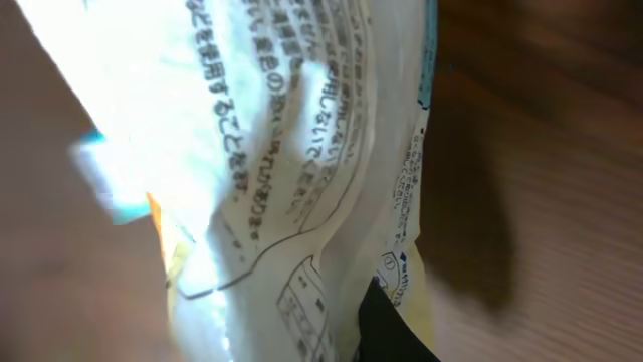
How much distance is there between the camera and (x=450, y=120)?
15.2 cm

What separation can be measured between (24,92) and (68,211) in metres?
0.095

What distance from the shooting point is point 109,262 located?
23.9 centimetres

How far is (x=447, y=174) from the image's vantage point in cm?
15.6

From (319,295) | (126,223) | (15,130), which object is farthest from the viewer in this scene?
(15,130)

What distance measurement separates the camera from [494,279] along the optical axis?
155 mm

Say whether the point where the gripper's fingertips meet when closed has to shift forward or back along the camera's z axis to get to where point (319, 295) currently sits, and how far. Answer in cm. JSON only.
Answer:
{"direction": "back", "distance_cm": 3.4}

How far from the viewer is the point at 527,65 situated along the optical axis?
0.139 meters

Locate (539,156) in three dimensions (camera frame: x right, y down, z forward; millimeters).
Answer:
(97, -10, 142)

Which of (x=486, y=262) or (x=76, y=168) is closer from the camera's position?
(x=486, y=262)

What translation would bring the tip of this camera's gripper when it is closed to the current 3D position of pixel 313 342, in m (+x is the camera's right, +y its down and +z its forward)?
(-0.001, -0.006, -0.038)

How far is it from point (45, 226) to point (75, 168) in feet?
0.210

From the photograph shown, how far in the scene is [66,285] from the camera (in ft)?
0.851

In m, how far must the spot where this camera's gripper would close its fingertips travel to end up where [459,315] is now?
0.104

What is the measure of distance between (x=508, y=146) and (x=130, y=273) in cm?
25.2

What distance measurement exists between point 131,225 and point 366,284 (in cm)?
20.9

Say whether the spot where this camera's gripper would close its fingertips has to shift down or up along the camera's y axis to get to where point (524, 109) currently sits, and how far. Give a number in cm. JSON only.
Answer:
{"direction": "up", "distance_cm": 6.6}

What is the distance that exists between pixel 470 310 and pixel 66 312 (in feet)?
0.996

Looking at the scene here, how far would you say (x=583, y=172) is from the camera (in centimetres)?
13.8

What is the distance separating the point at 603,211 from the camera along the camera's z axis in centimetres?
13.8

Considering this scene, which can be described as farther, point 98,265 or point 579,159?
point 98,265

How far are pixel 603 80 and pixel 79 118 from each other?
0.299m

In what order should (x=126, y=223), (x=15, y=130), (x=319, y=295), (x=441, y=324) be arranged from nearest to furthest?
(x=319, y=295)
(x=441, y=324)
(x=126, y=223)
(x=15, y=130)

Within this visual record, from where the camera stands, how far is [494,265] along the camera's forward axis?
0.155 m

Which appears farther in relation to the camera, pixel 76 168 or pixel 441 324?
pixel 76 168

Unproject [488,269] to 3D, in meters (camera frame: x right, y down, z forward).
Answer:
(0.082, 0.043, 0.156)

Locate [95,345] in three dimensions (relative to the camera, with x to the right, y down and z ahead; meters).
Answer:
(-0.179, 0.133, 0.259)
